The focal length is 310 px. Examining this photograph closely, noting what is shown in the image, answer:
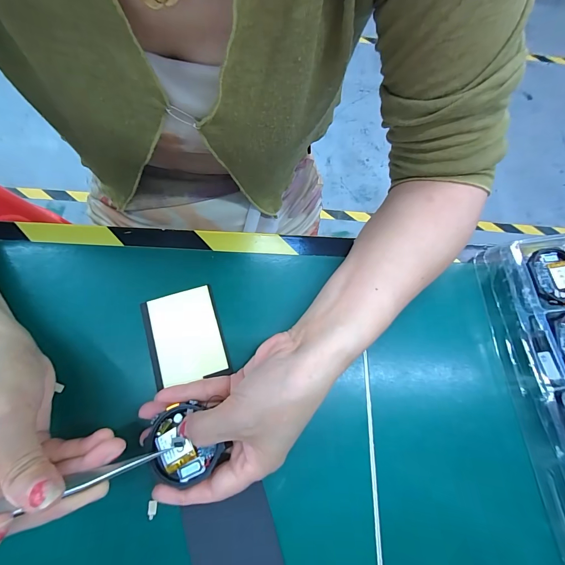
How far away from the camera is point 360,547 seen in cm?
22.3

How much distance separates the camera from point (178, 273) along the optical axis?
0.868 ft

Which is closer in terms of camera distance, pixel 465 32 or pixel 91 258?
pixel 465 32

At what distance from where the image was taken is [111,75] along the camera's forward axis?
0.635ft

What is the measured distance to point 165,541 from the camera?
8.38 inches

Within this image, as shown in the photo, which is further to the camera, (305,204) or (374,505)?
(305,204)

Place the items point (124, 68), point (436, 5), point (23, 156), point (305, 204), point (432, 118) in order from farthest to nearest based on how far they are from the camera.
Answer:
point (23, 156) → point (305, 204) → point (432, 118) → point (124, 68) → point (436, 5)

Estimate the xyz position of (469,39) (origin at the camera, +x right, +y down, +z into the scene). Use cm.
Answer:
(10.6, -13.9, 17.8)

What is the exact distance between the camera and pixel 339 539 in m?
0.223

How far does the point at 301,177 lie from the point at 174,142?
232 mm

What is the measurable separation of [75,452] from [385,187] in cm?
123.3

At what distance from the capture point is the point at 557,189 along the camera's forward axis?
4.569ft

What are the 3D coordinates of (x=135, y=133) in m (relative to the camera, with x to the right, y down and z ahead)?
(-0.112, -0.114, 0.232)

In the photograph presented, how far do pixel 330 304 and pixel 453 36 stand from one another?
172 millimetres

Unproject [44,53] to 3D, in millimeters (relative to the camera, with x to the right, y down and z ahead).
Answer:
(-144, -138, 181)

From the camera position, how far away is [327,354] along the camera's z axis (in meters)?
0.188

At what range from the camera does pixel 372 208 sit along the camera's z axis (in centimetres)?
118.9

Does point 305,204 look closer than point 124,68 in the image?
No

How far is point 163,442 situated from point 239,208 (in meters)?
0.260

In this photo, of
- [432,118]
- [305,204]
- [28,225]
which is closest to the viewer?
[432,118]

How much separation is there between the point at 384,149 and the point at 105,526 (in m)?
1.352

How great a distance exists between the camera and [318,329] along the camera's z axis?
200 millimetres

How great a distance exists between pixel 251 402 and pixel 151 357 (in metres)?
0.108
